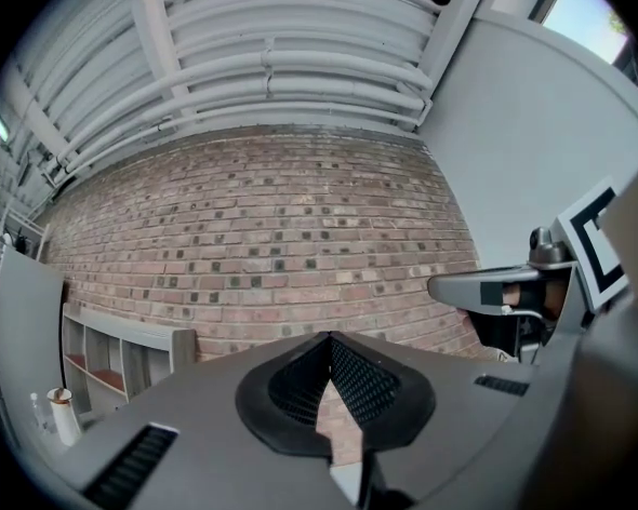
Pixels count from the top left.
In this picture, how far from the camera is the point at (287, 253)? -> 0.614 m
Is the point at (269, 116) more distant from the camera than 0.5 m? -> yes
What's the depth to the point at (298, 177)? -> 0.751 m
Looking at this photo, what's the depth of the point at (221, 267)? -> 0.574 m
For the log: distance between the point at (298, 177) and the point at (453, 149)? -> 1.020 m
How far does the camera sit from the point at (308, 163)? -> 0.793 m
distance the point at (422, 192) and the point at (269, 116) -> 1.157 m
